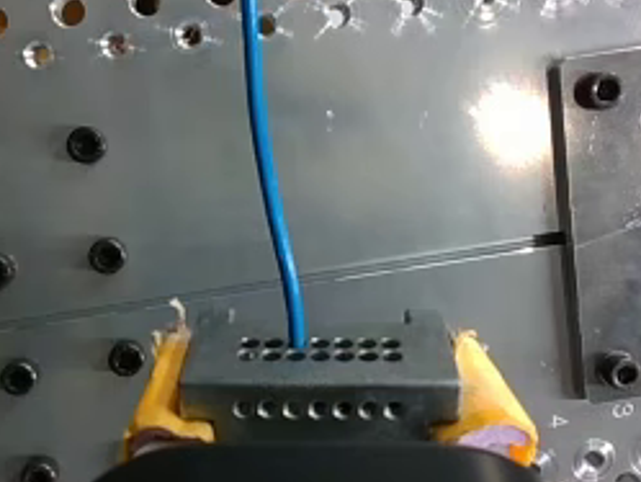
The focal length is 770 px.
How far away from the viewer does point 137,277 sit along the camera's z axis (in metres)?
0.216

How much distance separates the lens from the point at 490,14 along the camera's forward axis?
214mm

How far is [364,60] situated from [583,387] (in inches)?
4.57

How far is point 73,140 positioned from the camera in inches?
8.07

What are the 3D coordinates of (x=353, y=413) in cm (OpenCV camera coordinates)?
(0.5, 2.5, 11.2)

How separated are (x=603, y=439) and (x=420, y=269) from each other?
0.079 metres

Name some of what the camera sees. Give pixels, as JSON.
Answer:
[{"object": "blue cable", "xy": [263, 119]}, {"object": "black connector", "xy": [317, 377]}]

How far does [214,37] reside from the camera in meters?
0.208

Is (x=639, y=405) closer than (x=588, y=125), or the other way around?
(x=588, y=125)

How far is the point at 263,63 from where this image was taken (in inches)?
8.25

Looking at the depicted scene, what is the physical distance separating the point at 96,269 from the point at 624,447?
0.546 ft

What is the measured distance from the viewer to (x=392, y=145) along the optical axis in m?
0.217

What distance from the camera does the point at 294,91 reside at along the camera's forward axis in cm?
21.2

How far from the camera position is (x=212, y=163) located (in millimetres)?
213

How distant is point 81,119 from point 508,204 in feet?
0.397

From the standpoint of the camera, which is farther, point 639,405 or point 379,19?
point 639,405

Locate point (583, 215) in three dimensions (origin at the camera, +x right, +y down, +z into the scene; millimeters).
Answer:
(74, -7, 221)

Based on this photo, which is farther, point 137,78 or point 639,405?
point 639,405
